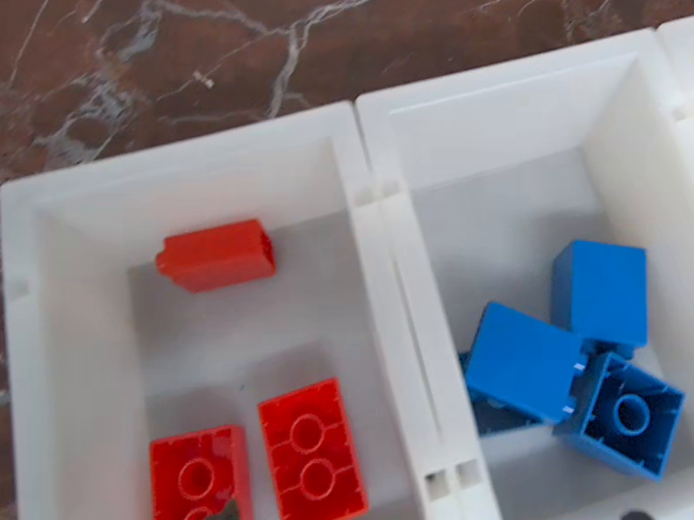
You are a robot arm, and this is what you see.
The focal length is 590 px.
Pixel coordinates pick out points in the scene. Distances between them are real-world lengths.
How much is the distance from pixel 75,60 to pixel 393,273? 21.9 centimeters
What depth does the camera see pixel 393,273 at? 19.4 centimeters
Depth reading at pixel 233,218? 25.9 centimeters
